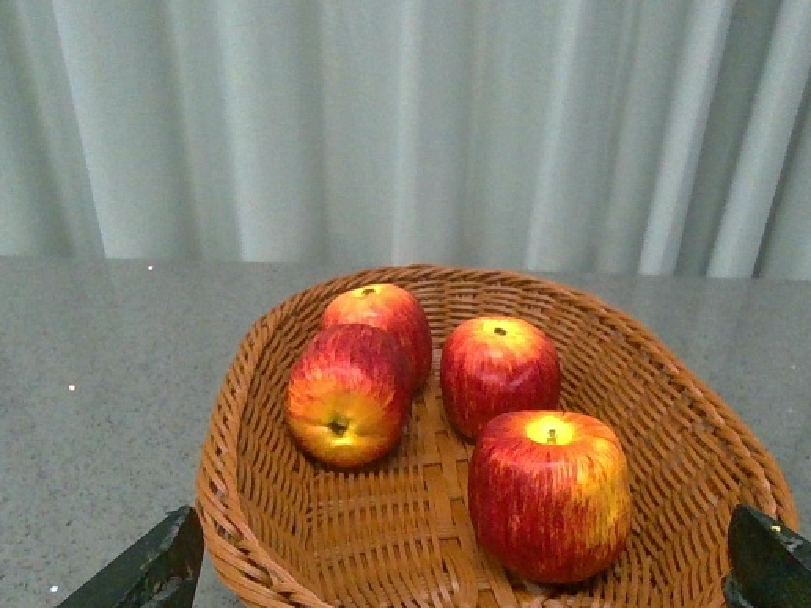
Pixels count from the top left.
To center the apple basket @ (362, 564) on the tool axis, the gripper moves 2 cm to the left and 14 cm down.
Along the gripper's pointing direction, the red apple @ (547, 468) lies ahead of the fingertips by 11 cm.
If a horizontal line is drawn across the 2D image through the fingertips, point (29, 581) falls below it.
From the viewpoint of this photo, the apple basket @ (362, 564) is 28 cm away.
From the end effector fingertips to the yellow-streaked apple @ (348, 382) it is 21 cm.
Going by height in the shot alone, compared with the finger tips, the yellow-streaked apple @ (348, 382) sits higher.
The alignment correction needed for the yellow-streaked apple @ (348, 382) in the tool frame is 3 cm to the left and 8 cm down.
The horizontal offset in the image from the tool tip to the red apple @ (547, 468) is 5 cm to the right.
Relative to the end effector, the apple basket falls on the left.
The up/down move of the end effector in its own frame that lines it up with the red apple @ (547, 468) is 8 cm down.
